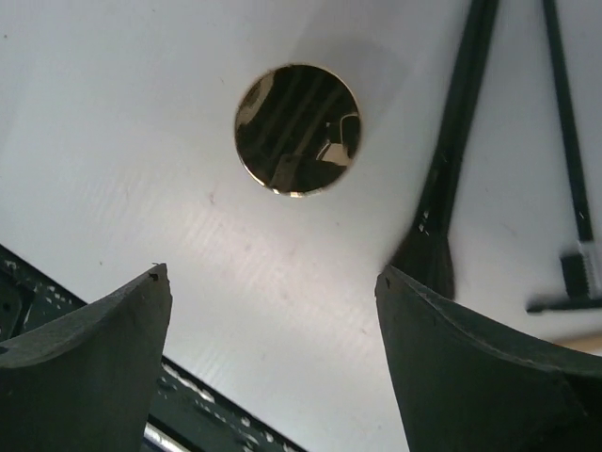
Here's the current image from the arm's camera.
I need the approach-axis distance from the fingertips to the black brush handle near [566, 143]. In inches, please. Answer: Only counting the approach direction, the black brush handle near [566, 143] is forward of the fingertip plane by 2.7 inches.
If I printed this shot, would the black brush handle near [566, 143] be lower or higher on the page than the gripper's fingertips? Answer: The black brush handle near [566, 143] is higher in the shot.
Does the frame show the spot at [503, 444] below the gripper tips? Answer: Yes.
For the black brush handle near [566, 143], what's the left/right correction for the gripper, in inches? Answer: With respect to the gripper tips, the lateral displacement of the black brush handle near [566, 143] is 5.4 inches right.
